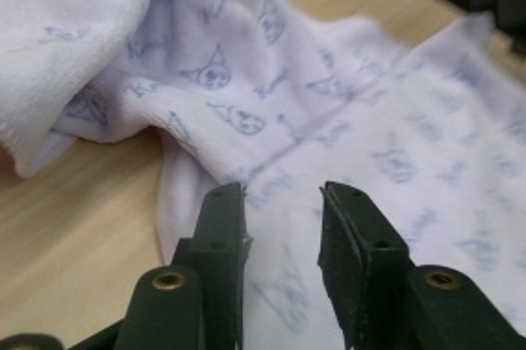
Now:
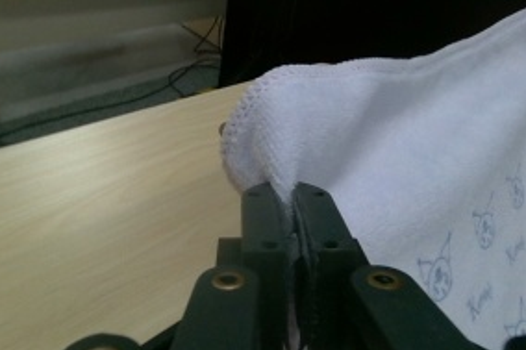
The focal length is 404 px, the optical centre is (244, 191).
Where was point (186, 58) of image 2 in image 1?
out of view
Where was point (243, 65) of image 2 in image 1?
out of view
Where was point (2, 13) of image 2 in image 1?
out of view
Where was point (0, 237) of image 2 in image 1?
out of view
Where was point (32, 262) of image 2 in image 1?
out of view
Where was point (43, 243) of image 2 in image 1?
out of view
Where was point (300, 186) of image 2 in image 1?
moved
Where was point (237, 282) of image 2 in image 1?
on the gripper
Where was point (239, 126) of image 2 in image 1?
moved
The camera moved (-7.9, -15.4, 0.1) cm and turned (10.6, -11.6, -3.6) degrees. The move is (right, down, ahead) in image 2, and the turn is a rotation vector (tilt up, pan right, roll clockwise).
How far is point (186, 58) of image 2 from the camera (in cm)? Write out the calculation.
Same point in image 1: out of view, so can't triangulate
Estimated depth ≈ 190.9 cm
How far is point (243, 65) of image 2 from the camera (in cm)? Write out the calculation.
Same point in image 1: out of view, so can't triangulate
Estimated depth ≈ 135.9 cm
